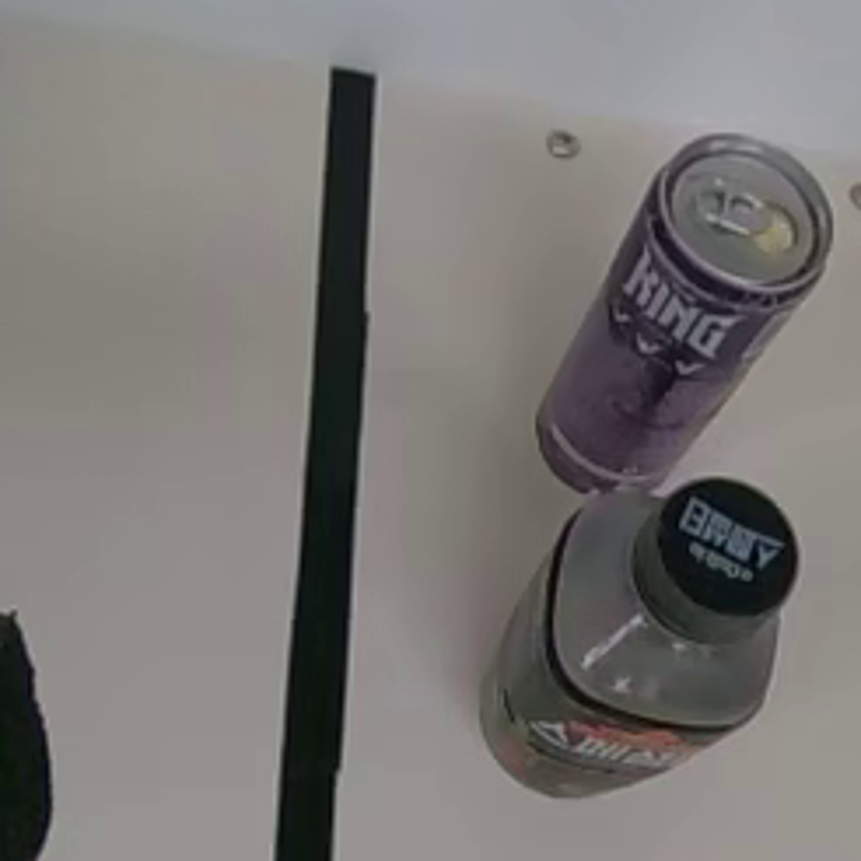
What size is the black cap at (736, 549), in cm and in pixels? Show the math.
Actual size ≈ 3.6 cm
Edges: (659, 549), (796, 549)
Apparent size = 796 − 659 = 137 px
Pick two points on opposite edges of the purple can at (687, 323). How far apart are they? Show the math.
Actual size ≈ 5.1 cm
Edges: (605, 283), (753, 355)
Apparent size = √((753 − 605)² + (355 − 283)²) = 165 px
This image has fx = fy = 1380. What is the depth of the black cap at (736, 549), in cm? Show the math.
Distance = focal length × actual size / apparent size = 1380 × 3.6 / 137 = 36.3 cm
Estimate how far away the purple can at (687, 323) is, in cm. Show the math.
Distance = focal length × actual size / apparent size = 1380 × 5.1 / 165 = 42.7 cm
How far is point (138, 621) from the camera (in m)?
0.463
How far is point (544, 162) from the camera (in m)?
0.578
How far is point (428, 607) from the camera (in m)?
0.493
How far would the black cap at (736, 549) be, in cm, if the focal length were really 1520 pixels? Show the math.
Distance = focal length × actual size / apparent size = 1520 × 3.6 / 137 = 39.9 cm
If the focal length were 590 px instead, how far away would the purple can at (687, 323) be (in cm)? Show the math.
Distance = focal length × actual size / apparent size = 590 × 5.1 / 165 = 18.2 cm
